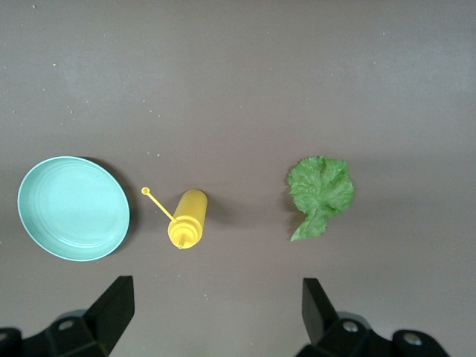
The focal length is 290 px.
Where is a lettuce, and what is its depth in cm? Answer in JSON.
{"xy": [320, 193], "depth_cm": 51.5}
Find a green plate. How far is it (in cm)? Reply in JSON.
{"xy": [73, 207], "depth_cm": 53.1}
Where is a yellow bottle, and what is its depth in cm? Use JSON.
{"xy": [187, 217], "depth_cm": 39.7}
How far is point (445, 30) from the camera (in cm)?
46.3
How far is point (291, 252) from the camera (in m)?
0.558
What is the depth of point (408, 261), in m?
0.561
